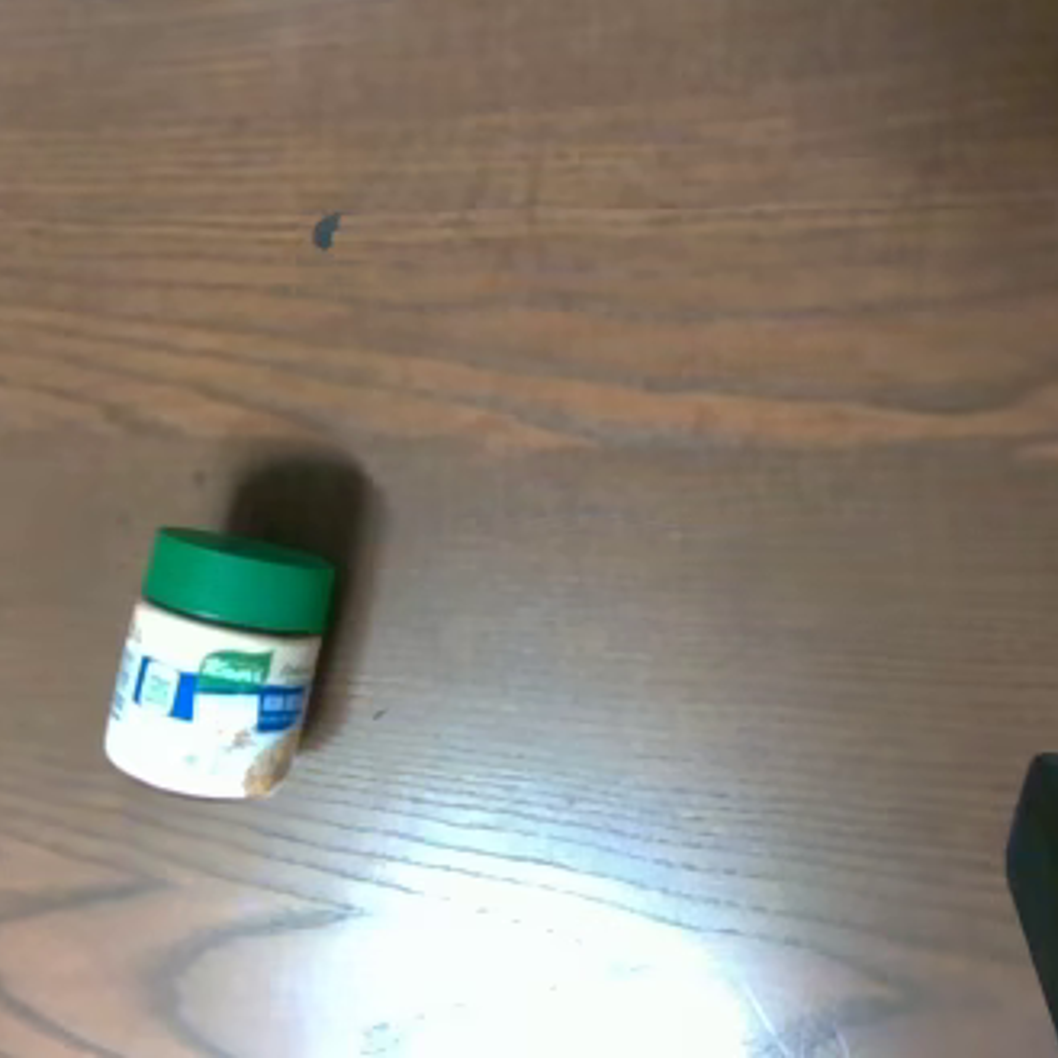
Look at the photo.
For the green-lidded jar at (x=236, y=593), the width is 0.063 m.
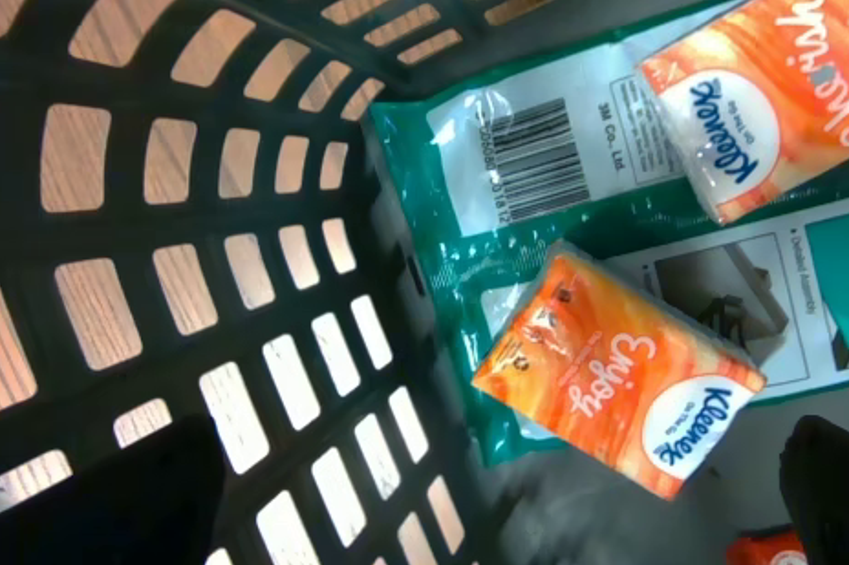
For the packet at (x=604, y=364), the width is 0.071 m.
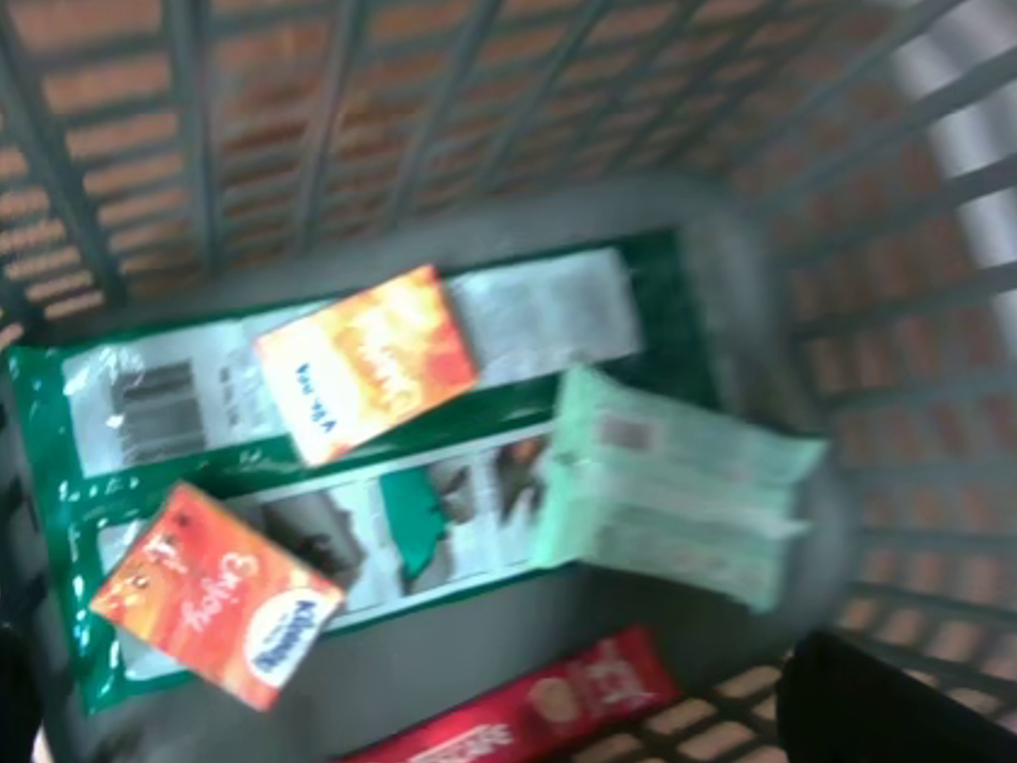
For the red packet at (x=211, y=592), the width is 0.051 m.
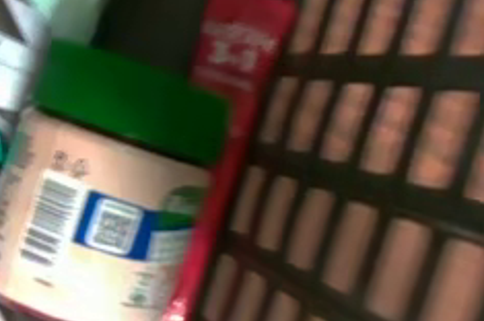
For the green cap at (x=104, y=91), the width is 0.023 m.
